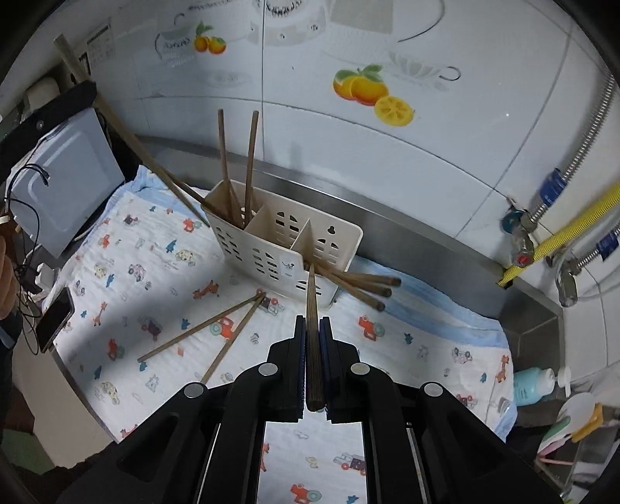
Q: How far off is the spot at <479, 158> from whoever took this picture? Roughly is fine.
A: 8 in.
Q: camera-to-spot at <390, 325> minus camera-to-spot at <408, 123>? Roughly is fine.
A: 5 in.
Q: How much more distant than the spot at <356, 442> is the spot at <363, 245>? Roughly is fine.
A: 5 in.
Q: How much distance separates the camera from the spot at <316, 460>? Roughly is fine.
A: 10 in.
Q: please estimate depth for the spot at <443, 152>
Roughly is fine.
A: 9 in.
Q: Measure the spot at <408, 123> to the spot at <316, 460>, straight line. Roughly is fine.
A: 18 in.
Q: Between the spot at <363, 245> and the spot at <443, 152>, how far is it? Roughly is fine.
A: 8 in.
